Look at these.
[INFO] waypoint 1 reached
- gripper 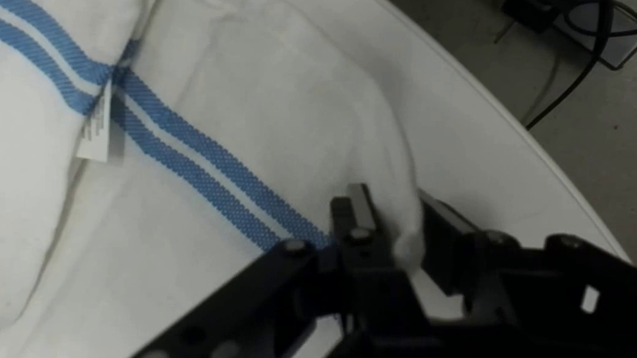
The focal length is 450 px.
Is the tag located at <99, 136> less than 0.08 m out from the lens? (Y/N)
N

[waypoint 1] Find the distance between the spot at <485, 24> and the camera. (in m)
0.849

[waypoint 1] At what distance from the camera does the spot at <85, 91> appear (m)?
0.186

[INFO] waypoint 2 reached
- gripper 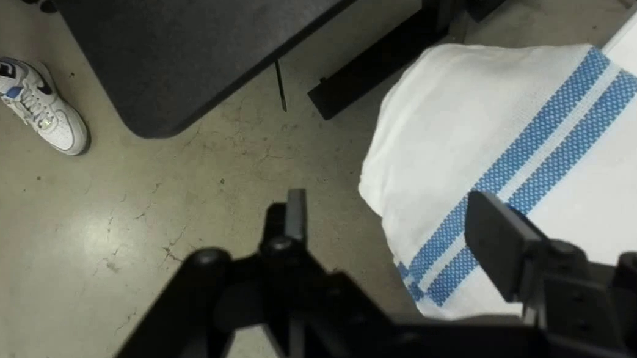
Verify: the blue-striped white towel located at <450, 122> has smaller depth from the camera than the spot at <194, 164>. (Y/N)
Y

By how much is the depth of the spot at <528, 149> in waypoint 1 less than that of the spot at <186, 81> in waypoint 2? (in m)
0.104

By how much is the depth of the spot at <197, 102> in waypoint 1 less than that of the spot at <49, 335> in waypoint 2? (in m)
1.084

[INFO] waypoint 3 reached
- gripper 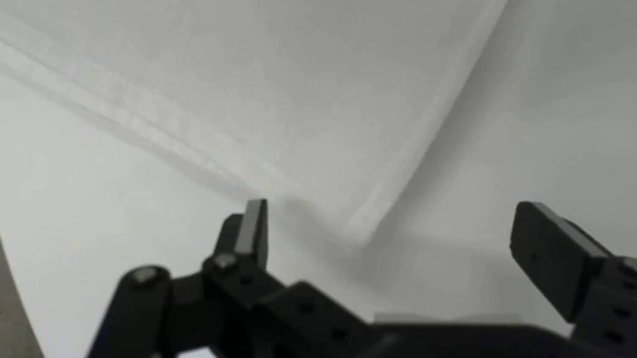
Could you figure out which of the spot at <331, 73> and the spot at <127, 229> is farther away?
spot at <127, 229>

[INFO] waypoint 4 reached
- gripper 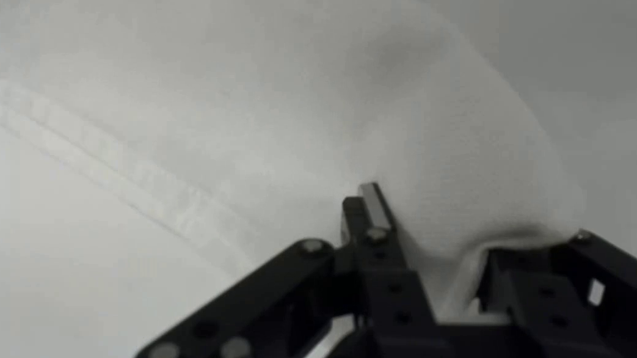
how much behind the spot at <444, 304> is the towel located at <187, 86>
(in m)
0.061

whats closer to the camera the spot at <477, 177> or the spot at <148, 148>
spot at <477, 177>

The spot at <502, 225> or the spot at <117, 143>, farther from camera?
spot at <117, 143>

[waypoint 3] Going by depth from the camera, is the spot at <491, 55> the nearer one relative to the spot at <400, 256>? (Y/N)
Y

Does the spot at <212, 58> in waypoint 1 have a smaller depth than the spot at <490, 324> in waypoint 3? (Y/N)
N

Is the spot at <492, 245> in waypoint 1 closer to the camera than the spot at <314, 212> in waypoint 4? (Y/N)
Y

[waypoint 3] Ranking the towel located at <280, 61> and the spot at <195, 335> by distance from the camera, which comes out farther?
towel located at <280, 61>

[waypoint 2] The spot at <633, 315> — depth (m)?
0.118

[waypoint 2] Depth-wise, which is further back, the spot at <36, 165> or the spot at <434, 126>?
spot at <36, 165>

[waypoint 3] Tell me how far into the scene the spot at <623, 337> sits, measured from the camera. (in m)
0.087

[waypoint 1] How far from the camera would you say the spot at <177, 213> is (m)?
0.198

